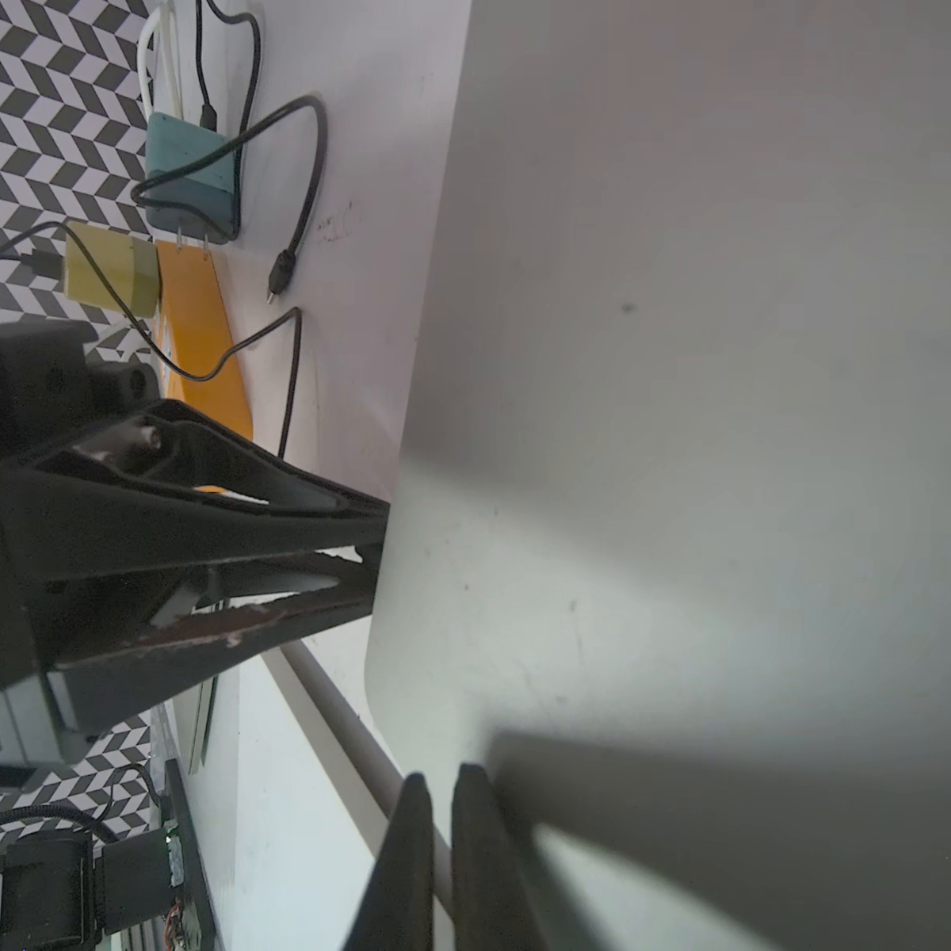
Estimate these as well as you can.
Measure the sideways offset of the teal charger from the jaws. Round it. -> left: 12 centimetres
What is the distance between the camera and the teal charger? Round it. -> approximately 26 centimetres
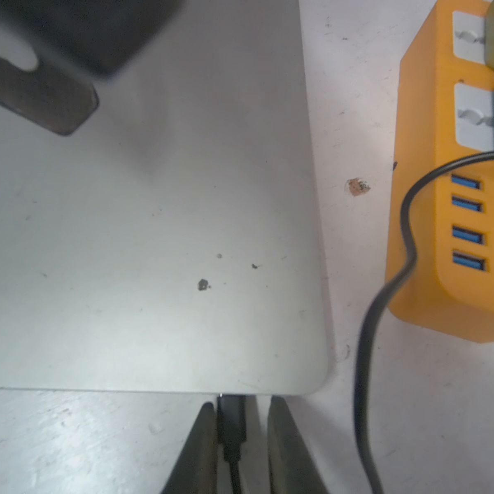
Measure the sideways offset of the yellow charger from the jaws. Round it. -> right: 8 centimetres
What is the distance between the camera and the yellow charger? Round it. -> approximately 9 centimetres
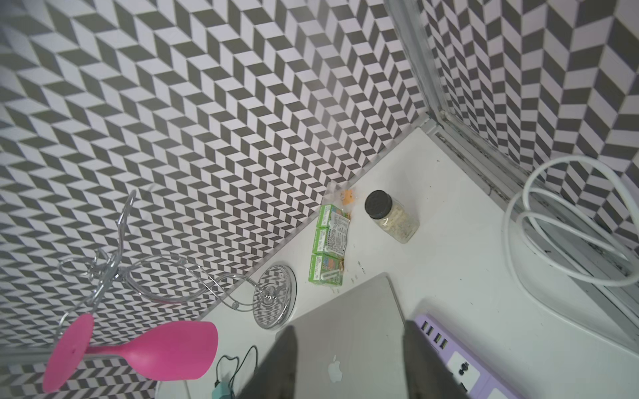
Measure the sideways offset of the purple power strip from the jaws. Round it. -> right: 17 centimetres
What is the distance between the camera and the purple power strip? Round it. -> approximately 27 centimetres
